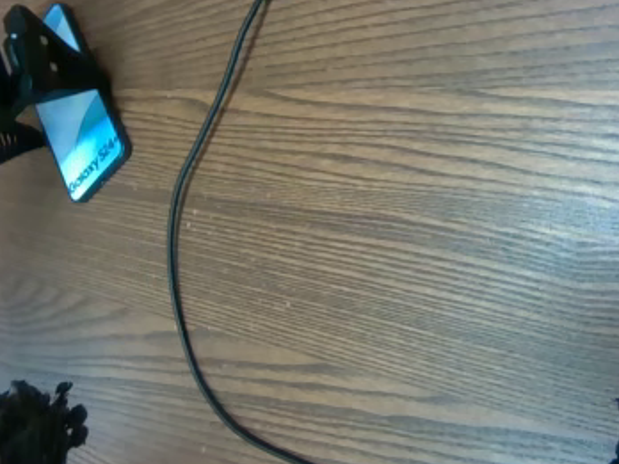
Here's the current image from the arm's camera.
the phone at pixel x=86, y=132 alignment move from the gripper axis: left 20.5cm and down 6.2cm
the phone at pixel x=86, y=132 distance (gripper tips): 41.6cm
